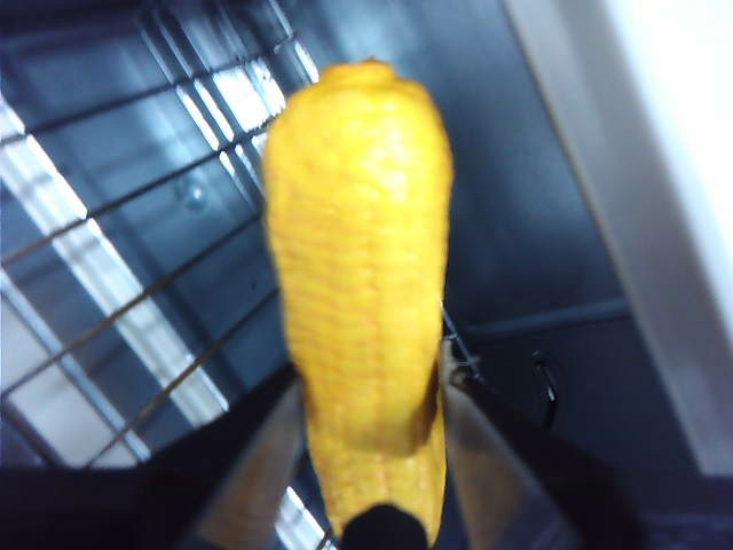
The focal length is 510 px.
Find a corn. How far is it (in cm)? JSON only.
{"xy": [361, 276], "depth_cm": 9.8}
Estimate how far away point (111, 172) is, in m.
0.211
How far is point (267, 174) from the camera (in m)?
0.099
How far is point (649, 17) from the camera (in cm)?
8.2
